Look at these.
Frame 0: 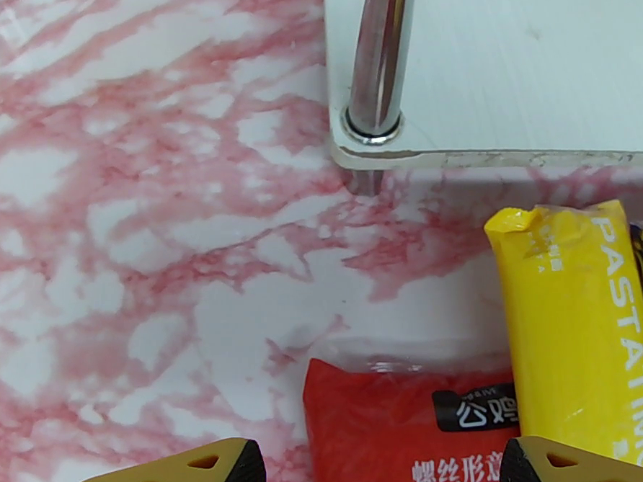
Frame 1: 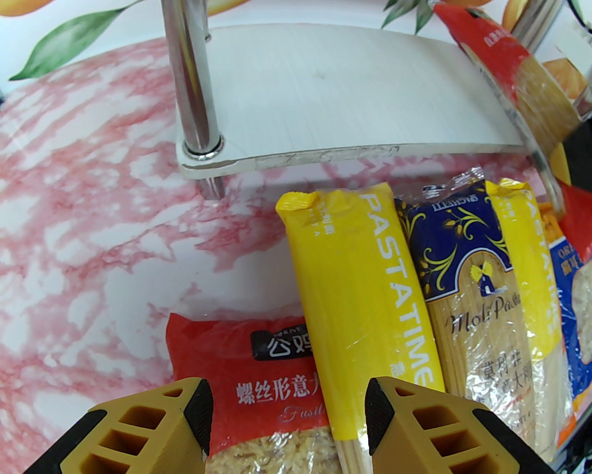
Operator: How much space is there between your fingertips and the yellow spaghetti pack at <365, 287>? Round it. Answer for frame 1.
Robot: Approximately 10 centimeters
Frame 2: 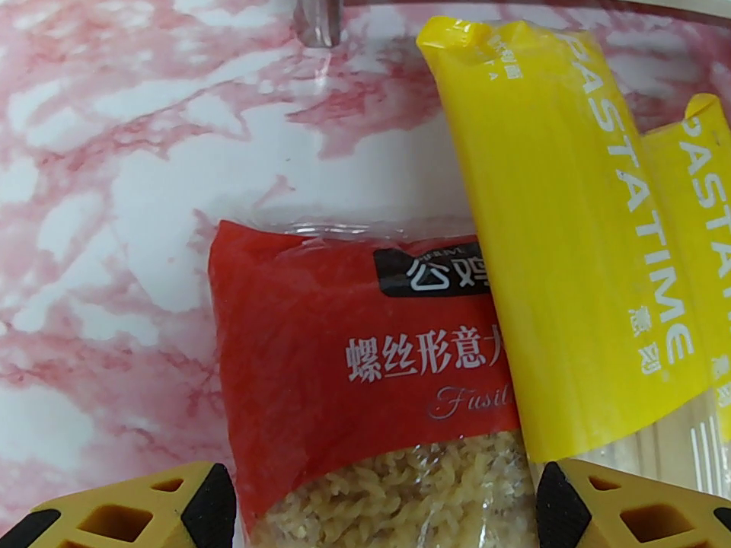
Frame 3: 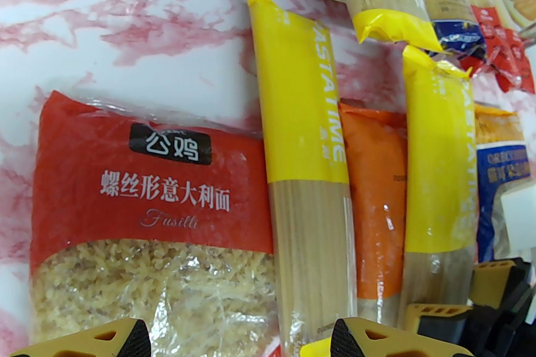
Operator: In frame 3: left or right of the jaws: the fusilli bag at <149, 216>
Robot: Left
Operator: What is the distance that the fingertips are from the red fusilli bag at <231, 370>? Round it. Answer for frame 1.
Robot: Approximately 9 centimeters
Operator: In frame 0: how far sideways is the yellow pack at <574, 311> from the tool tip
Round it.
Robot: 9 centimeters right
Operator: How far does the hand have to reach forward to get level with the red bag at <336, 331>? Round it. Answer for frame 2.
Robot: Approximately 7 centimeters
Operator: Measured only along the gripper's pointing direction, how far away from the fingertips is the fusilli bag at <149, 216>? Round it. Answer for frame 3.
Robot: Approximately 9 centimeters
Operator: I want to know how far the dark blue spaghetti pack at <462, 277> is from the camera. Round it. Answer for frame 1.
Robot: Approximately 17 centimeters
